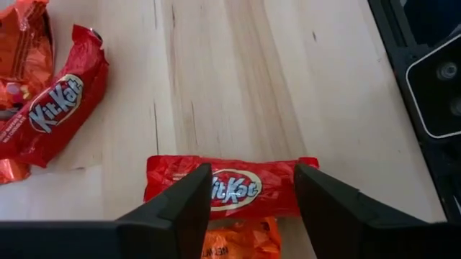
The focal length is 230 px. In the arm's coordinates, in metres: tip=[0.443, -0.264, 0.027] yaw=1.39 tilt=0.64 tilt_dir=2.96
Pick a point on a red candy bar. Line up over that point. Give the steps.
Red candy bar: at (230, 188)
Spot straight below the gripper: (253, 173)
Offset right in the picture ≈ -0.011 m
Offset up in the picture ≈ -0.008 m
Picture right, in the arm's axes = (cos(yaw), sin(yaw)) = (cos(1.39), sin(1.39)) = (0.180, 0.984)
Picture up, in the arm's axes = (-sin(yaw), cos(yaw)) = (-0.984, 0.180)
Move = offset right × picture right + offset up × picture up = -0.011 × (0.180, 0.984) + (-0.008) × (-0.984, 0.180) = (0.006, -0.012) m
Goal = tip + move = (0.443, -0.264) + (0.006, -0.012) = (0.449, -0.276) m
Length of the move = √(0.006² + (-0.012)²) = 0.013 m
Lined up to begin with (within 0.02 m)? 0.013 < 0.02, so yes
